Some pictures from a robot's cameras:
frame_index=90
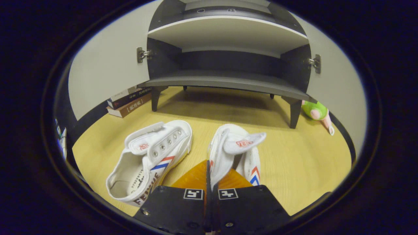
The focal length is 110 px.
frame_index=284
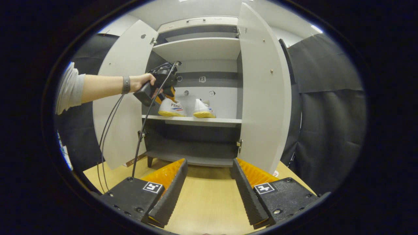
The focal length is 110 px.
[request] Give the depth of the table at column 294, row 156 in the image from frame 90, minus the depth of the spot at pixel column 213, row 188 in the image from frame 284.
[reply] -0.198 metres
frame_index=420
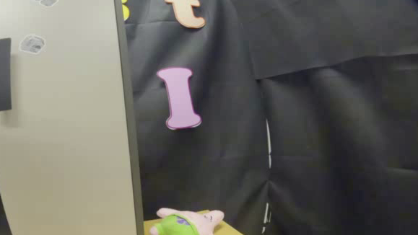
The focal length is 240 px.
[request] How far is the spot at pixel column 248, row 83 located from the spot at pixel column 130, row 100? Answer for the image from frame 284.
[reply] about 0.474 metres
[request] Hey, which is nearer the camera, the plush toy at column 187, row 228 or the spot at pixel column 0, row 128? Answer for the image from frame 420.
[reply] the spot at pixel column 0, row 128
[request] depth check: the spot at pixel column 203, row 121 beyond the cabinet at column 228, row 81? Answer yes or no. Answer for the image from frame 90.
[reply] yes
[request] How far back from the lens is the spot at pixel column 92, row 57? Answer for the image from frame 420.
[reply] about 0.390 metres
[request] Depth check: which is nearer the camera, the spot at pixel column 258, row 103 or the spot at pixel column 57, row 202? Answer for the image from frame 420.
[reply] the spot at pixel column 57, row 202
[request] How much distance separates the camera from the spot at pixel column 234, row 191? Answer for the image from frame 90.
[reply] about 0.065 metres
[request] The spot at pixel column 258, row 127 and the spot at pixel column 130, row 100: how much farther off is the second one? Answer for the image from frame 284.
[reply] about 0.106 metres
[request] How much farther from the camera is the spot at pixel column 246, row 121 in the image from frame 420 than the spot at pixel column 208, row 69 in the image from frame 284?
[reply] 0.511 metres
